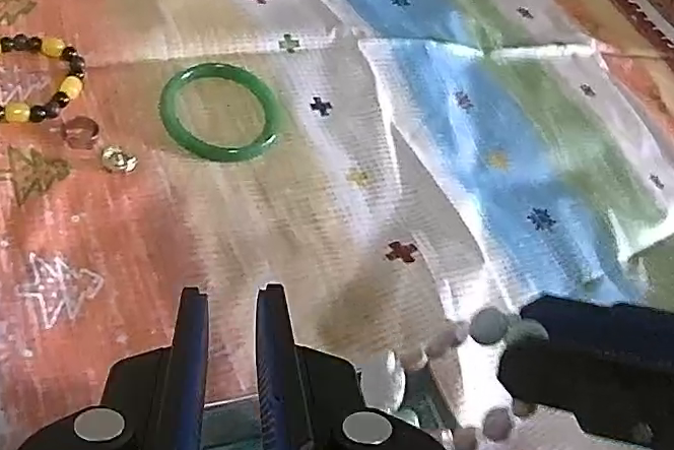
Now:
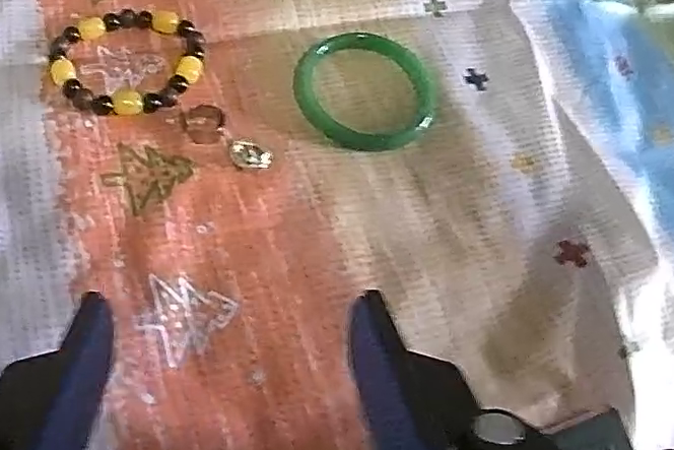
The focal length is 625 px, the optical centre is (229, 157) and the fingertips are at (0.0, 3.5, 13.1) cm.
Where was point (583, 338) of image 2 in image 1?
[409, 321]
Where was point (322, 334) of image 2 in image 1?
[175, 307]
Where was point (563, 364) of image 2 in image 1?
[391, 342]
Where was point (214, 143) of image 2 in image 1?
[88, 149]
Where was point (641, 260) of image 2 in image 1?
[466, 260]
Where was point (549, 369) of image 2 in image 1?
[377, 346]
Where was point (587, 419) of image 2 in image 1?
[412, 389]
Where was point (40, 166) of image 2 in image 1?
out of view
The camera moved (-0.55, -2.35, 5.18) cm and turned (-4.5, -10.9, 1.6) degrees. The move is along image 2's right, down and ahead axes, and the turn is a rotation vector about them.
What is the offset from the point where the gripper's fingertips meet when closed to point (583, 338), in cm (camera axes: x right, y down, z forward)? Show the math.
Match in image 1: (409, 321)
Lens distortion: too large to triangulate
Depth ≈ 24.5 cm
Right of the camera ≈ 16.2 cm
Down from the camera ≈ 8.3 cm
Offset = (right, down, depth) - fingertips = (16.2, 8.3, 24.5) - (0.0, 3.5, 13.1) = (16.2, 4.8, 11.4) cm
Between the fingers? no
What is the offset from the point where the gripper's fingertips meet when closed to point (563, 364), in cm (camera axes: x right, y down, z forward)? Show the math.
Match in image 1: (391, 342)
Lens distortion: too large to triangulate
Depth ≈ 23.9 cm
Right of the camera ≈ 14.9 cm
Down from the camera ≈ 9.2 cm
Offset = (right, down, depth) - fingertips = (14.9, 9.2, 23.9) - (0.0, 3.5, 13.1) = (14.9, 5.7, 10.8) cm
Between the fingers? no
